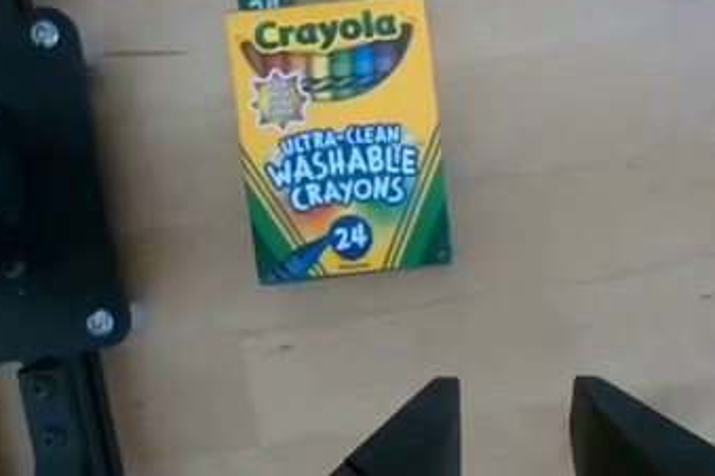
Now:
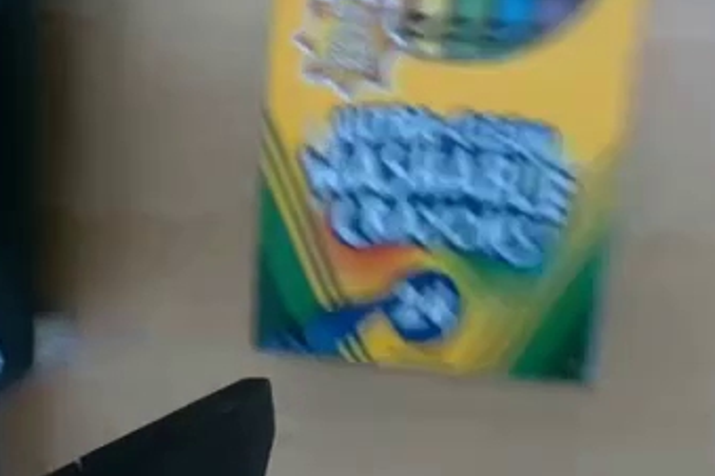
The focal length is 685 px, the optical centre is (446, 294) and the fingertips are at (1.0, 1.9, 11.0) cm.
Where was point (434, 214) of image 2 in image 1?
[345, 184]
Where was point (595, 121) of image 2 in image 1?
[422, 115]
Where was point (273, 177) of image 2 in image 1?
[252, 183]
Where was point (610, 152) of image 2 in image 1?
[433, 131]
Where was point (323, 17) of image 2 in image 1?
[263, 91]
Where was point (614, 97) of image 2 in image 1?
[431, 101]
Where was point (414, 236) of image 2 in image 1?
[336, 199]
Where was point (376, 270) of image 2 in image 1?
[319, 222]
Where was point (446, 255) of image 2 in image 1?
[355, 205]
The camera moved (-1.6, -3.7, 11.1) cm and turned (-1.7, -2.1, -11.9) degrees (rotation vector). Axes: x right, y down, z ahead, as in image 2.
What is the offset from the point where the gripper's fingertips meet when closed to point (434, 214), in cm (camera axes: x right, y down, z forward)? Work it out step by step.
Match in image 1: (345, 184)
Lens distortion: small
Corrected for the turn = (345, 184) rotated by (1.7, 2.1, 11.9) degrees = (397, 148)
Parallax in y = 148 - 214 = -66 px
Pixels from centre = 148 - 294 = -146 px
Depth = (focal length * move down - pixels from centre * move ahead) / parallax = (685 * (-3.7) - (-146) * 11.1) / (-66) = (-2534.5 - (-1620.6)) / (-66) = -913.9 / (-66) = 13.8 cm
Right of the camera = (x - centre x) * depth / focal length = (434 - 446) * 13.8 / 685 = -0.2 cm
Down from the camera = (y - centre y) * depth / focal length = (214 - 294) * 13.8 / 685 = -1.6 cm
Offset = (right, down, depth) - fingertips = (-0.2, -1.6, 13.8) - (1.0, 1.9, 11.0) = (-1.2, -3.5, 2.8) cm
Between the fingers? no
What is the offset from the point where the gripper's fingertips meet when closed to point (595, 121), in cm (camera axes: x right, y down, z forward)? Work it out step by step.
Match in image 1: (422, 115)
Lens distortion: small
Corrected for the turn = (422, 115) rotated by (1.7, 2.1, 11.9) degrees = (487, 95)
Parallax in x = 487 - 595 = -108 px
Pixels from centre = 487 - 446 = 41 px
Depth = (focal length * move right - pixels from centre * move ahead) / parallax = (685 * (-1.6) - 41 * 11.1) / (-108) = (-1096 - 455.1) / (-108) = -1551.1 / (-108) = 14.4 cm
Right of the camera = (x - centre x) * depth / focal length = (595 - 446) * 14.4 / 685 = 3.1 cm
Down from the camera = (y - centre y) * depth / focal length = (121 - 294) * 14.4 / 685 = -3.6 cm
Offset = (right, down, depth) - fingertips = (3.1, -3.6, 14.4) - (1.0, 1.9, 11.0) = (2.1, -5.5, 3.4) cm
Between the fingers? no
